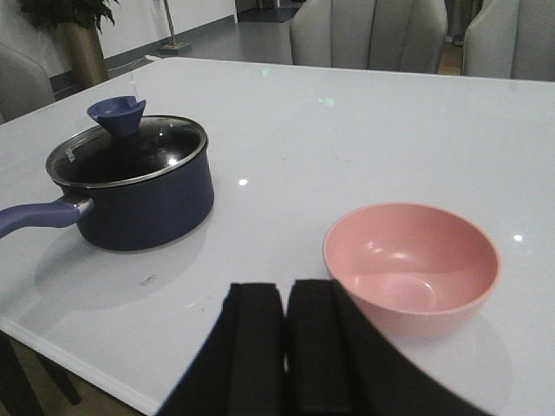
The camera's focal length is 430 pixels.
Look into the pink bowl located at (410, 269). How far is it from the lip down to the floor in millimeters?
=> 54 mm.
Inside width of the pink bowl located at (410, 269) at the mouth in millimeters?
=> 127 mm.
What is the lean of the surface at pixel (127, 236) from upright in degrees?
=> 7 deg.
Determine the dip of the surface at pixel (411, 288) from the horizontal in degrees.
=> 3 deg.
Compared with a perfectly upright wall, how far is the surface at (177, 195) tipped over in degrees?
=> 10 deg.
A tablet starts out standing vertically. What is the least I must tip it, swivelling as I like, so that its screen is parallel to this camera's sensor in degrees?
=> 34 deg.
